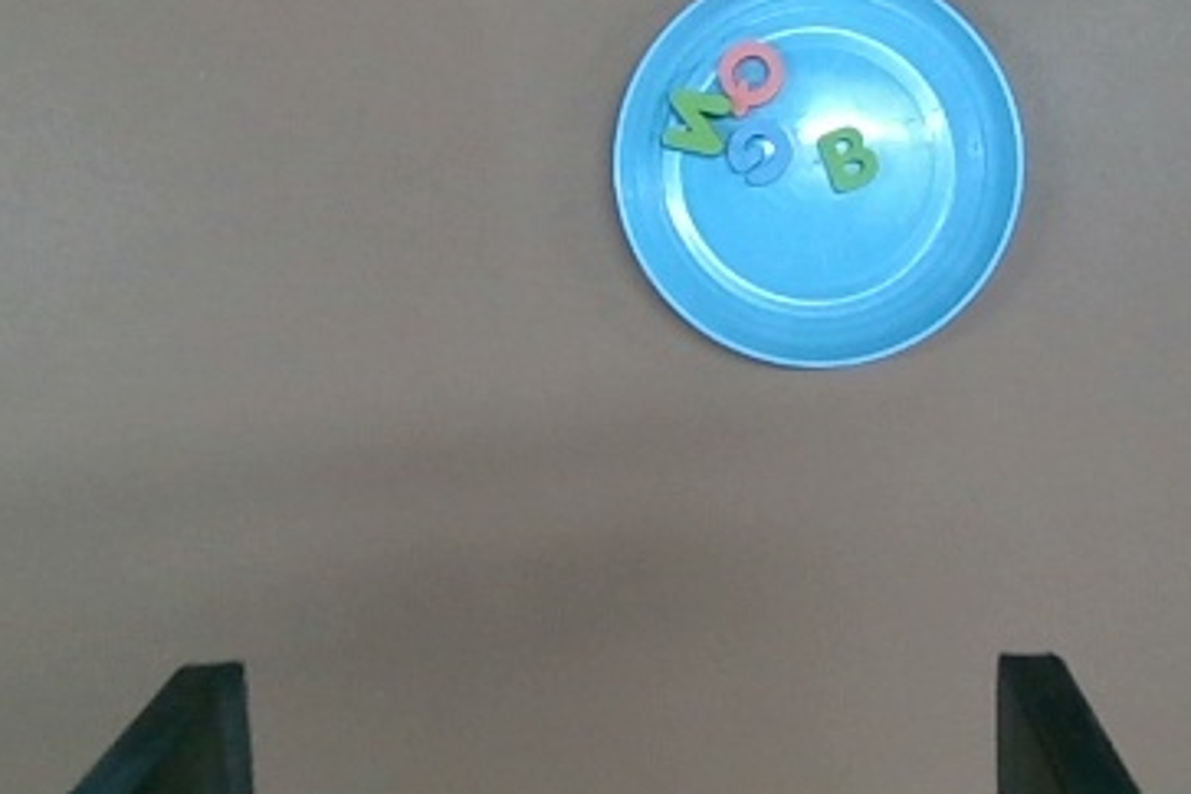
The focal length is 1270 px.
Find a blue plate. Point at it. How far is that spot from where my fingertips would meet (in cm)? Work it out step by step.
Where the fingertips would meet: pixel (622, 680), depth ≈ 16.4 cm
Blue plate: pixel (818, 188), depth ≈ 63.3 cm
Forward = object depth − fingertip depth = 63.3 − 16.4 = 46.9 cm
Right of the fingertips ≈ 6.6 cm
Down from the fingertips ≈ -7.5 cm
Total distance = √(forward² + right² + down²) = √(46.9² + 6.6² + (-7.5)²) = 48.0 cm
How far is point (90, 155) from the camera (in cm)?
66.5
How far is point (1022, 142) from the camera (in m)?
0.613
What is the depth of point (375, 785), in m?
0.650
